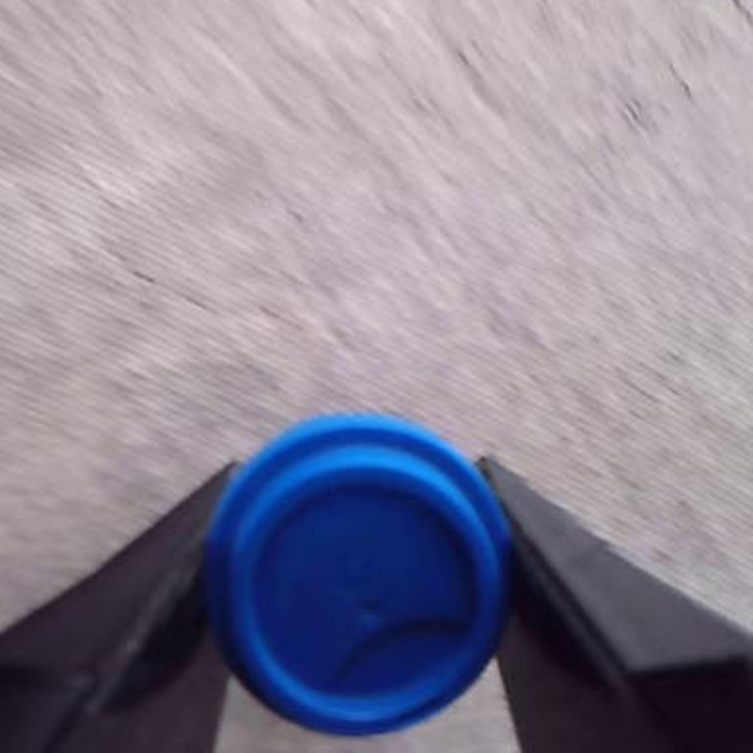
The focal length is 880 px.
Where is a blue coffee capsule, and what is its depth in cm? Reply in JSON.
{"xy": [358, 572], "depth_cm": 9.8}
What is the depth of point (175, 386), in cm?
16.5
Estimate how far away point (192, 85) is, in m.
0.16
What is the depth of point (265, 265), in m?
0.17
